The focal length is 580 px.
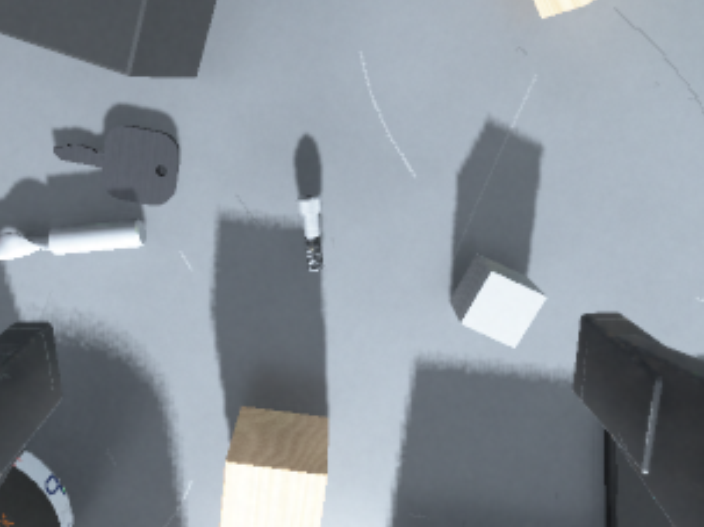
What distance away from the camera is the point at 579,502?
0.812ft

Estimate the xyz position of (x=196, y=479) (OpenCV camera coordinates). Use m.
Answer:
(-0.066, 0.091, 0.241)

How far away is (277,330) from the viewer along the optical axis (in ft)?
0.727

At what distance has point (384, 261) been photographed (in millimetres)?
214

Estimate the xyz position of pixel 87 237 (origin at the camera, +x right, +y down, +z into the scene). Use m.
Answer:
(-0.095, -0.009, 0.198)

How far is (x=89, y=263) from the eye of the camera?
0.211m

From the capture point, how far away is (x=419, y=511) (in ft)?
0.813

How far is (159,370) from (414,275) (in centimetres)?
10.7

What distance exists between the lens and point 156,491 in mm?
243

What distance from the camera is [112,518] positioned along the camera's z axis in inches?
9.70

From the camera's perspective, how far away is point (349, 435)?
0.236 m
